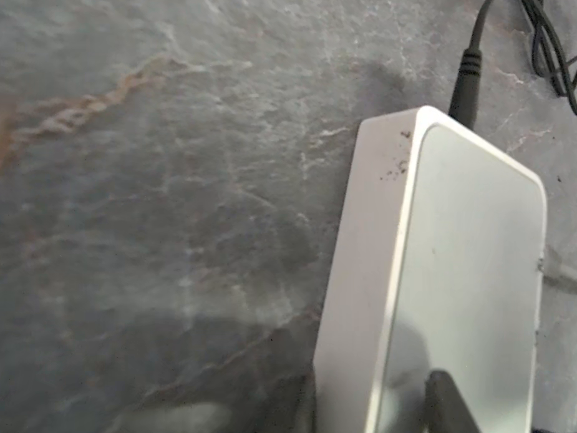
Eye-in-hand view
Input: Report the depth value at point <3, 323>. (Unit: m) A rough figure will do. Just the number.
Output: 0.08
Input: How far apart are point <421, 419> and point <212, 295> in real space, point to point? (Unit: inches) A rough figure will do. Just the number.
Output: 2
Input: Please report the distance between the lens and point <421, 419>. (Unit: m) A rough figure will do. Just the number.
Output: 0.10
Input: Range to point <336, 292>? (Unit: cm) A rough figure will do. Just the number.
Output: 11
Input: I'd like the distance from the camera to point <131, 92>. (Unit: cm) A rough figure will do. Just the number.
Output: 8
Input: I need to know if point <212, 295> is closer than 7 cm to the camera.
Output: No.
